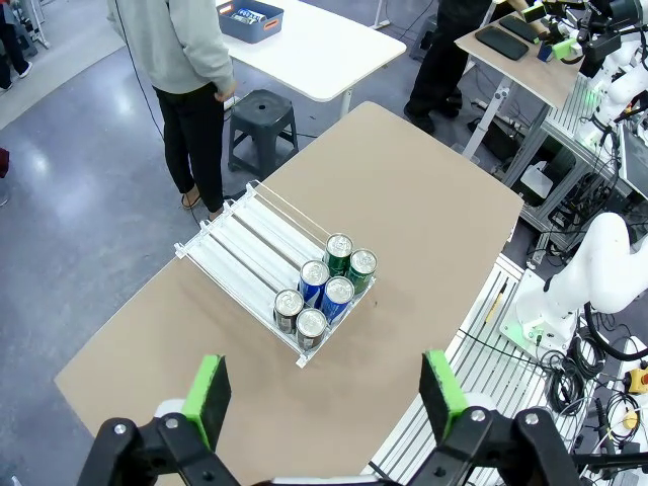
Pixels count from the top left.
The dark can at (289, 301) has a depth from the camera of 632 millimetres.
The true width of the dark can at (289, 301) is 44 millimetres.
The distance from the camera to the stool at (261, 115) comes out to 1698 millimetres.
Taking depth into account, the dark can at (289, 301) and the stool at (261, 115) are 1320 millimetres apart.
